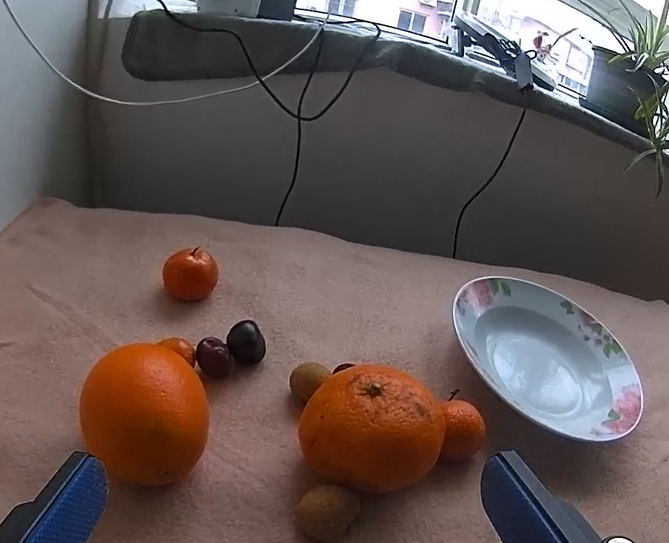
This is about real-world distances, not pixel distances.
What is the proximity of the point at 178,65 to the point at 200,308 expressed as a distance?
31.7 centimetres

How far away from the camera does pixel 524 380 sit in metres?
0.313

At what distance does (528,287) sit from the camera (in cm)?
38.1

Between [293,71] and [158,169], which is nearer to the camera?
[293,71]

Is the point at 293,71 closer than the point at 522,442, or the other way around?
the point at 522,442

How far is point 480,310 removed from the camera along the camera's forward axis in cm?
34.9

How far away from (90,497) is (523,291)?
37.4 cm

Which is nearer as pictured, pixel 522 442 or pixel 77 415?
pixel 77 415

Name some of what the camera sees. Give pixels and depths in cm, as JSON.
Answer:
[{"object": "brown longan-like fruit", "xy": [327, 512], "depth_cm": 18.0}, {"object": "small mandarin", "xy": [463, 429], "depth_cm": 23.0}, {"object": "smooth orange", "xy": [143, 412], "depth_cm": 16.7}, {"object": "lone mandarin", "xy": [189, 274], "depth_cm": 30.2}, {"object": "big rough mandarin", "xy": [371, 427], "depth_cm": 18.9}, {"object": "floral plate", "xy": [470, 316], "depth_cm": 33.4}]

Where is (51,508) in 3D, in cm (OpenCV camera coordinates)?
(-5.9, 4.9, 7.0)

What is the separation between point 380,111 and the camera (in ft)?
1.658

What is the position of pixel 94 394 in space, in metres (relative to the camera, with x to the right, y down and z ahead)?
(-0.106, 0.052, 0.171)

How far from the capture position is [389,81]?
488mm

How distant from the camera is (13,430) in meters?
0.186

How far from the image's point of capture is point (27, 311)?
10.34 inches

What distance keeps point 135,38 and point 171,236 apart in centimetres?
26.2

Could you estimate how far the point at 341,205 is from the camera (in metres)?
0.563

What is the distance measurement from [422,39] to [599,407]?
3.769 ft
